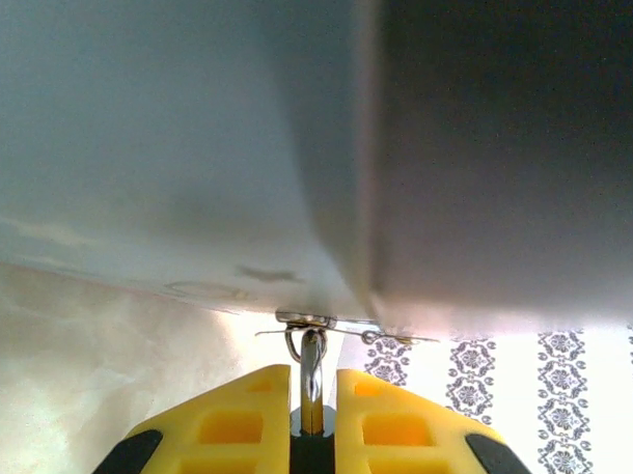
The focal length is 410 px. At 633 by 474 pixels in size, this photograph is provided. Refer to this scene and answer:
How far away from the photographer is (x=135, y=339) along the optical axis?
0.126 metres

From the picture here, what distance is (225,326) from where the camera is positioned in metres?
0.192

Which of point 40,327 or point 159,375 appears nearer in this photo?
point 40,327

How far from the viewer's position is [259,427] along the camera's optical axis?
69 millimetres

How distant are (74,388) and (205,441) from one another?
58 mm

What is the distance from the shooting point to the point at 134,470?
5.3 centimetres

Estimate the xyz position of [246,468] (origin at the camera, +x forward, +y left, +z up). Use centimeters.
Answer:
(5.7, 1.0, -3.3)

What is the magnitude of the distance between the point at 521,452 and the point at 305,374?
65.1 centimetres

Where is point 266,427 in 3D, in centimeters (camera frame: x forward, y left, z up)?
(6.5, 0.8, -3.1)

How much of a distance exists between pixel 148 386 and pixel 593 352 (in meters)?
0.735

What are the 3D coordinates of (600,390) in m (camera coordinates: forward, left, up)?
(0.623, -0.435, -0.235)

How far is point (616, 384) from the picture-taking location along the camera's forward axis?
626mm

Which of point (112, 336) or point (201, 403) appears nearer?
point (201, 403)

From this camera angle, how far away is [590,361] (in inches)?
25.53

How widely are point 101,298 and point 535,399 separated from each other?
2.267 feet

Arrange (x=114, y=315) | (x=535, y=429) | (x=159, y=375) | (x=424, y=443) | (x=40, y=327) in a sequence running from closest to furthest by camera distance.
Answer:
(x=424, y=443)
(x=40, y=327)
(x=114, y=315)
(x=159, y=375)
(x=535, y=429)

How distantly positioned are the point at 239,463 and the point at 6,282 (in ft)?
0.203

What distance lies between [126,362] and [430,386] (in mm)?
613

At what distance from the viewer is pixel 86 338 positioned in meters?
0.106

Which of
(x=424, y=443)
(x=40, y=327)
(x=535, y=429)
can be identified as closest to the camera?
(x=424, y=443)

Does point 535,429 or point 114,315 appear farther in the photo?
point 535,429

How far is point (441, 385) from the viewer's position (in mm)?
650

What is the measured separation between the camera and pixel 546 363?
0.653 meters
